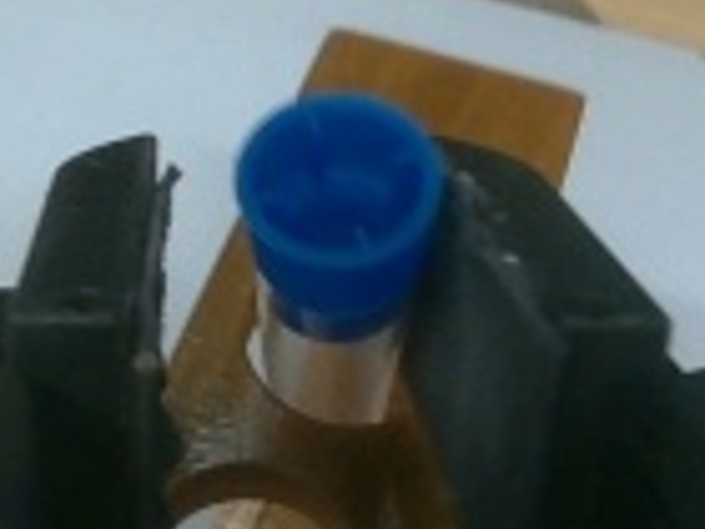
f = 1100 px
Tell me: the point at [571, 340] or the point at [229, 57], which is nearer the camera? the point at [571, 340]
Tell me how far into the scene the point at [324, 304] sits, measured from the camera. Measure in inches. 3.4 in
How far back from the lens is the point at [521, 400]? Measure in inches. 3.0 in
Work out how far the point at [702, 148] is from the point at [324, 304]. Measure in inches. 7.5 in
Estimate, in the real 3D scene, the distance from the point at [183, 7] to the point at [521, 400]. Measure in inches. 8.4 in
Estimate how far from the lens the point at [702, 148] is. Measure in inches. 10.1 in
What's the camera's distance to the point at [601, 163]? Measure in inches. 9.9 in
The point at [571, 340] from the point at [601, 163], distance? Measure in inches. 7.3 in
